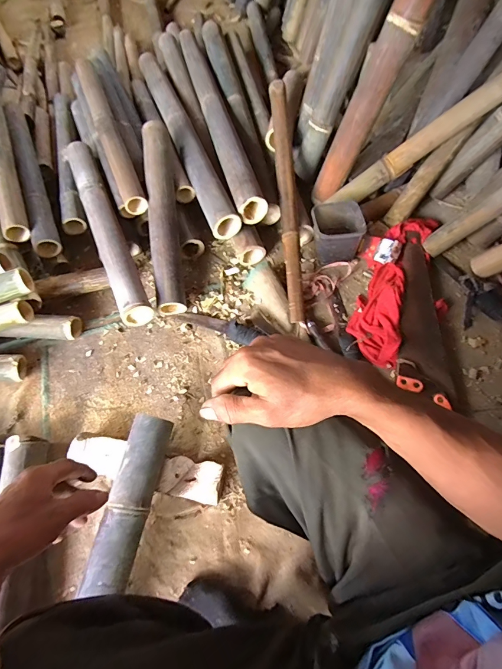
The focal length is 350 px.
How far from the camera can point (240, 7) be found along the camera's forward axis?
5.184ft

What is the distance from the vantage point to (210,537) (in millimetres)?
642

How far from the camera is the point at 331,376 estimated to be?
0.966 feet

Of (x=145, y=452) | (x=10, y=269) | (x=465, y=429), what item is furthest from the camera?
(x=10, y=269)

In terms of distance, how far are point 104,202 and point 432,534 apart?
950 millimetres

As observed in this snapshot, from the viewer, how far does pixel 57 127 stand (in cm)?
114.1

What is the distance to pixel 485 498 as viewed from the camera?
30.5 cm

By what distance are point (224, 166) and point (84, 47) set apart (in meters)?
1.271

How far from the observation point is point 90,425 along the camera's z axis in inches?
29.70

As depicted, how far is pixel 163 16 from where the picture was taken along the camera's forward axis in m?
1.612

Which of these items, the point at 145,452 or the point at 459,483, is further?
the point at 145,452

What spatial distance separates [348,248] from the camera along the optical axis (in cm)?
84.0

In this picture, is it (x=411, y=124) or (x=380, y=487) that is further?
(x=411, y=124)

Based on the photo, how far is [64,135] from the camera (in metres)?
1.116

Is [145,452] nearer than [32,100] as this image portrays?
Yes

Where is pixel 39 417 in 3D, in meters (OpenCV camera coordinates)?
(-0.458, 0.180, 0.766)

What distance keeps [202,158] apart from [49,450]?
78.0cm

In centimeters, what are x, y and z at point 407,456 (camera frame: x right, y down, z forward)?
(14.2, 11.0, 32.1)

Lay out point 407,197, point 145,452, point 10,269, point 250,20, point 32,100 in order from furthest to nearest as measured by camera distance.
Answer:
point 250,20
point 32,100
point 407,197
point 10,269
point 145,452

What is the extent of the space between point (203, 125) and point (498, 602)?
4.004 ft

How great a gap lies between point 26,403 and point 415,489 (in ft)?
2.607

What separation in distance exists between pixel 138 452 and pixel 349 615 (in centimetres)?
39.9

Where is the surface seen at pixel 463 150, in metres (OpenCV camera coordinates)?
(0.533, -0.462, 0.887)
